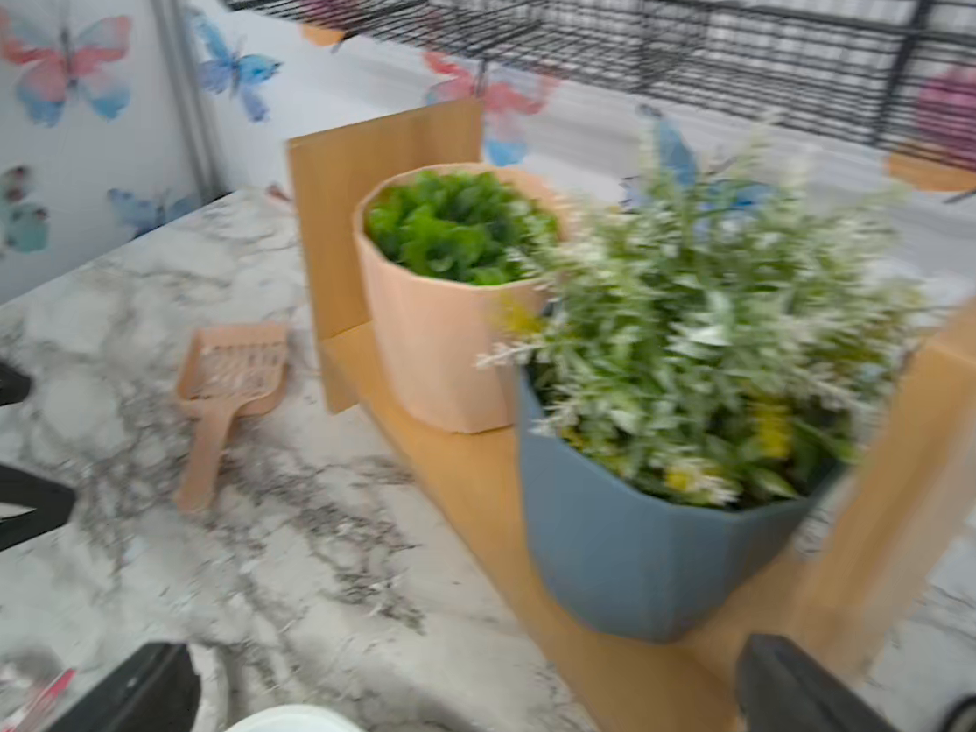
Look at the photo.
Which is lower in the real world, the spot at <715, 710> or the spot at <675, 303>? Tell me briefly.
Of the spot at <715, 710> and the spot at <675, 303>, the spot at <715, 710> is lower.
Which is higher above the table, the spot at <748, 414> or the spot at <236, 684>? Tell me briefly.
Of the spot at <748, 414> and the spot at <236, 684>, the spot at <748, 414> is higher.
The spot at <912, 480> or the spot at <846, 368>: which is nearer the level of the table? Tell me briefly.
The one that's lower is the spot at <846, 368>.
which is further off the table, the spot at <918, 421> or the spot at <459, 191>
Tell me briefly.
Of the spot at <918, 421> and the spot at <459, 191>, the spot at <918, 421> is higher.
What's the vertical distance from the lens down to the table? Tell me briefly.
The lens's height over the table is 0.364 m.
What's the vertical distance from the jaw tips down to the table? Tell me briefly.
The fingertips are 0.264 m off the table.
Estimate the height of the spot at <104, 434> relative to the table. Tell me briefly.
Relative to the table, the height of the spot at <104, 434> is 0.000 m.
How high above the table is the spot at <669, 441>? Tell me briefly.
Relative to the table, the height of the spot at <669, 441> is 0.211 m.
